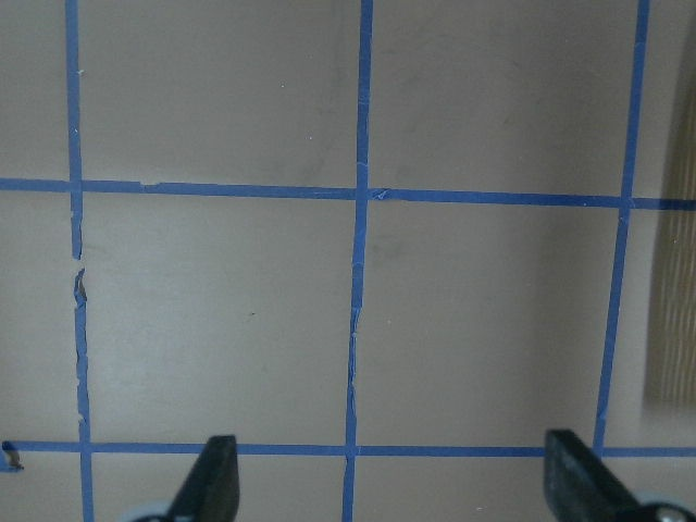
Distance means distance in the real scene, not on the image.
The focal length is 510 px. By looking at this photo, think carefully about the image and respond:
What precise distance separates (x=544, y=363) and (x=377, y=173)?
0.24 metres

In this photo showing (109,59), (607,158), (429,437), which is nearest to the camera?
(109,59)

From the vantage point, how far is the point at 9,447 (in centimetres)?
46.4

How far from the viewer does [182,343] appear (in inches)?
18.04

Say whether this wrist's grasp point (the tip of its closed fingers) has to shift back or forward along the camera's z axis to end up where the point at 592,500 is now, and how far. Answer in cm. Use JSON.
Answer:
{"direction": "back", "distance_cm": 4.4}

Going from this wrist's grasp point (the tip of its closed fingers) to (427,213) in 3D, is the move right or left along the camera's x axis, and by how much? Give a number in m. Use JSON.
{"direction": "right", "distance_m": 0.057}

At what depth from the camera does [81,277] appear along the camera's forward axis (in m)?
0.45

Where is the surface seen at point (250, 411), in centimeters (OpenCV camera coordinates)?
(-9.3, 14.0, 47.0)

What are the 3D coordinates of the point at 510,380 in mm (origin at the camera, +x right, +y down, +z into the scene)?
(151, 112, 476)

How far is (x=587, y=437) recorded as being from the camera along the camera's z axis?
488mm

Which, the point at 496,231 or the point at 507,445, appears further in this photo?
the point at 507,445

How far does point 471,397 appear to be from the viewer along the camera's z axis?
47.7cm

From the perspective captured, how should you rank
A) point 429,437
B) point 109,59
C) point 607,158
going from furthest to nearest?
point 429,437 → point 607,158 → point 109,59

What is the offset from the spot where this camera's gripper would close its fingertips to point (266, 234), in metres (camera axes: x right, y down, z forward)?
(-0.085, -0.081, 0.287)

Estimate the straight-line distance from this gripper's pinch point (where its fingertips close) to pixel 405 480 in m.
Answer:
0.36

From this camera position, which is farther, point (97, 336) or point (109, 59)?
point (97, 336)

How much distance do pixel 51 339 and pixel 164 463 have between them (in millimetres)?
154

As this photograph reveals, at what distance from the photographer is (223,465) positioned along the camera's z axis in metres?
0.13

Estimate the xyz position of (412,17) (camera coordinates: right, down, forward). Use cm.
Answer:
(5.2, -20.5, 42.5)

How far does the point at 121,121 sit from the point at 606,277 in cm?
45.1

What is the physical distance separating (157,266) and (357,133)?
0.694ft

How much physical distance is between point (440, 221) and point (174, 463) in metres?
0.34

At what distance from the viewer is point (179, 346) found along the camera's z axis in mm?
458

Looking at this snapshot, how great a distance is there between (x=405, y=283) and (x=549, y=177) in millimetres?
159

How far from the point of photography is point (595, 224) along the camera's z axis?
18.00 inches

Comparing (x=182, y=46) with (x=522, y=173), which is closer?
(x=182, y=46)

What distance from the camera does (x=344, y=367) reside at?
18.41 inches
